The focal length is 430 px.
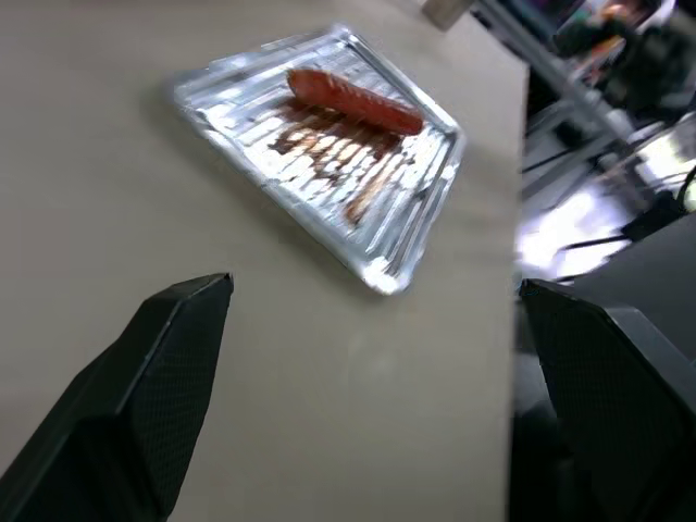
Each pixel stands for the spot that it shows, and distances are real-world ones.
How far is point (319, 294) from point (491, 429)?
95 millimetres

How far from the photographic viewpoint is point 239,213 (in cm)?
17.2

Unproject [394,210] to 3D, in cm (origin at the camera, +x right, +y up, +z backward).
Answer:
(2.6, 2.8, -23.2)

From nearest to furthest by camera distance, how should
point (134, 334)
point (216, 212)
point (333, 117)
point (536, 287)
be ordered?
point (134, 334), point (536, 287), point (216, 212), point (333, 117)

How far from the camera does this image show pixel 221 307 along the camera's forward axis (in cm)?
9.3

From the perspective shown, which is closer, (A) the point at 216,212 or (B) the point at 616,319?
(B) the point at 616,319

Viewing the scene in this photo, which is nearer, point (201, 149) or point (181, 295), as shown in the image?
point (181, 295)

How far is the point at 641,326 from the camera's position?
0.07 metres

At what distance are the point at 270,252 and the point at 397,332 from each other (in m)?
0.06

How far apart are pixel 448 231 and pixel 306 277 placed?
10.9 centimetres

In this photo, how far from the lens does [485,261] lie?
251 mm

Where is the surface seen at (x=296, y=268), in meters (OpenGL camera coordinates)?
(-0.020, -0.002, -0.173)

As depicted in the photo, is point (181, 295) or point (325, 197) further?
point (325, 197)

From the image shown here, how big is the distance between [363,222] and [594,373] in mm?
149

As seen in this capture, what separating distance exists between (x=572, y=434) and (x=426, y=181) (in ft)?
0.68

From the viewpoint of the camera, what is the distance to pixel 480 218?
0.28m

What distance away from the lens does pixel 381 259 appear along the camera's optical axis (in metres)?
0.20

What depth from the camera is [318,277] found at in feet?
0.58

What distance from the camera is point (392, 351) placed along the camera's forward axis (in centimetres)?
17.6

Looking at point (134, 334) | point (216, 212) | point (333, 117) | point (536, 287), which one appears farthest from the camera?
point (333, 117)

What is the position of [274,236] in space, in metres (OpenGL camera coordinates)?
(-0.029, 0.011, -0.176)

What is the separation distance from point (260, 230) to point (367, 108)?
4.84 inches

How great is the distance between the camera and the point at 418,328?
19.2 centimetres
